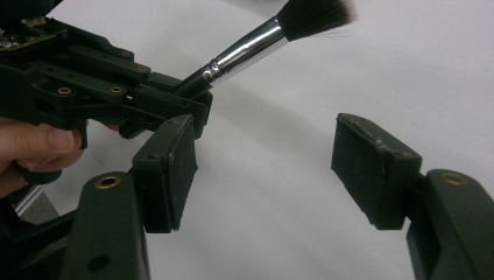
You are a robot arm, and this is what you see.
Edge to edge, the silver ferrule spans 1.3 centimeters.
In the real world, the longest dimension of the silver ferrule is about 4.6 centimeters.
